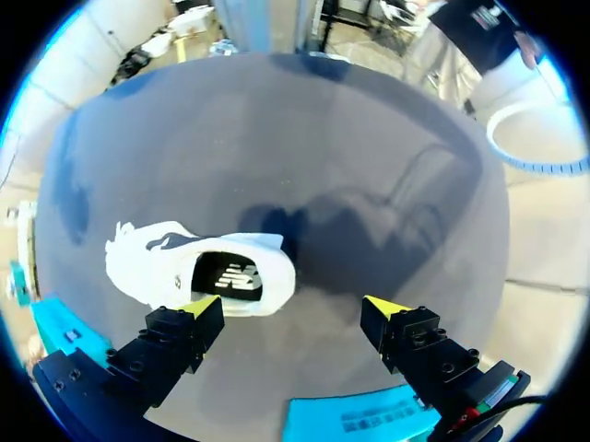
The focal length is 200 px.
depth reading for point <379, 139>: 10.6in
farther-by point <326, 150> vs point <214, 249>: 3.9in
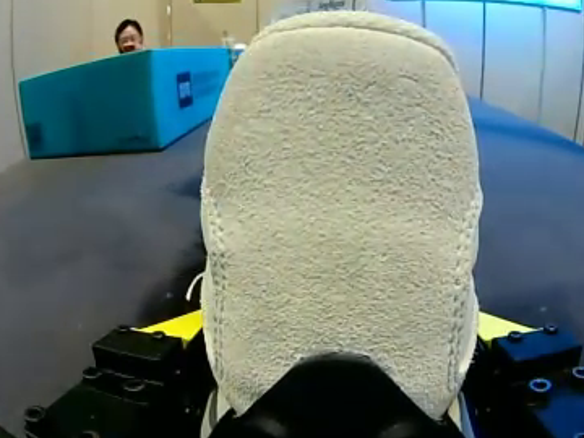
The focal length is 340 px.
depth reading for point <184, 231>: 9.8in
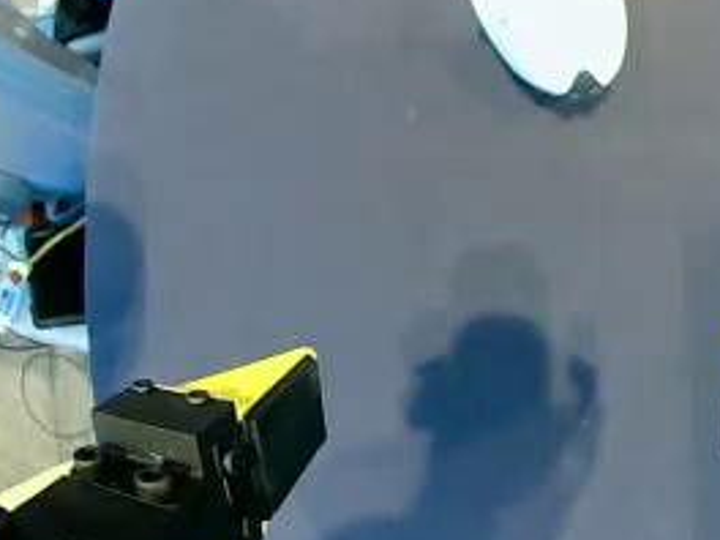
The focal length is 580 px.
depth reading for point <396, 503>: 16.5in
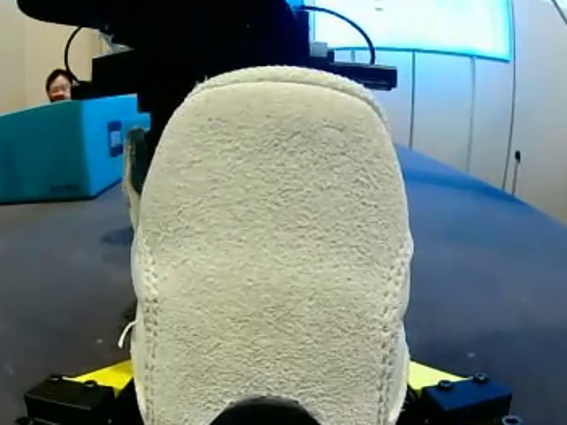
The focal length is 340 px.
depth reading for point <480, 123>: 82.2in
